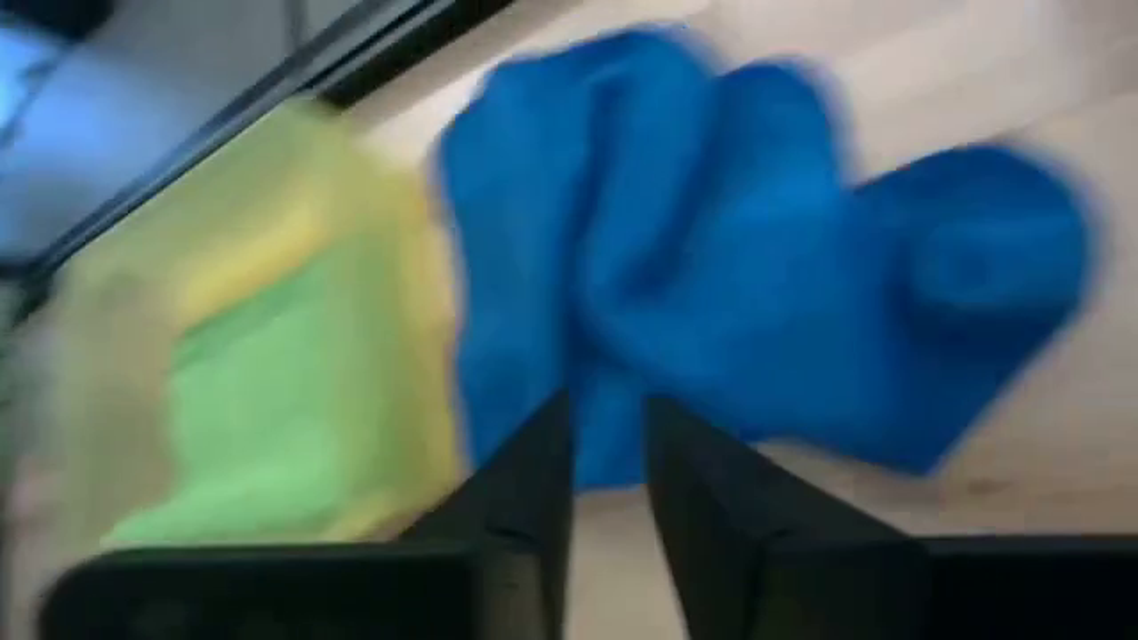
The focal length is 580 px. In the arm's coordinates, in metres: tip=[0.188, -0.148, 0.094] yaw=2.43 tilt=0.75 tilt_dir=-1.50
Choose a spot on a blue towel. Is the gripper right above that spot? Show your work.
Blue towel: pixel (747, 303)
Spot straight below the gripper: (747, 411)
Error right in the picture ≈ 0.001 m
Error up in the picture ≈ 0.034 m
Picture right, in the arm's axes = (cos(yaw), sin(yaw)) = (cos(2.43), sin(2.43)) = (-0.757, 0.653)
Picture up, in the arm's axes = (-sin(yaw), cos(yaw)) = (-0.653, -0.757)
Move = error right · picture right + error up · picture up = 0.001 · (-0.757, 0.653) + 0.034 · (-0.653, -0.757) = (-0.023, -0.025) m
Target = tip + move = (0.188, -0.148) + (-0.023, -0.025) = (0.165, -0.173) m
Length of the move = √((-0.023)² + (-0.025)²) = 0.034 m
Lined up (within 0.02 m)? 0.034 ≥ 0.02, so no
